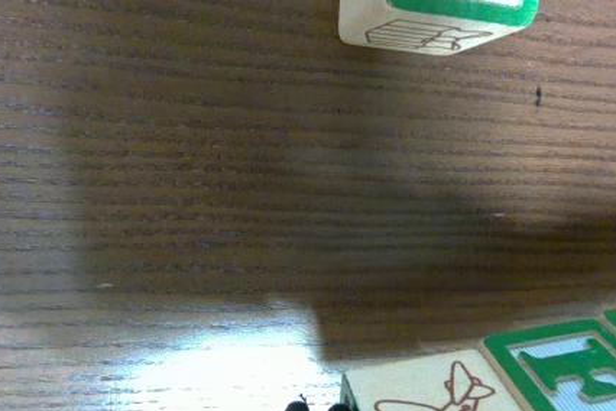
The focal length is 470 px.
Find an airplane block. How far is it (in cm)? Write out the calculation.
Location: (437, 28)
Edge pixels: (339, 27), (525, 27)
Apparent span = 525 − 339 = 186 px
Physical span ≈ 3.8 cm
Depth = focal length × physical span / apparent span = 470 × 3.8 / 186 = 9.6 cm
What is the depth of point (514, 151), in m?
0.123
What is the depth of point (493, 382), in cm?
9.3
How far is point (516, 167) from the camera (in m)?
0.124
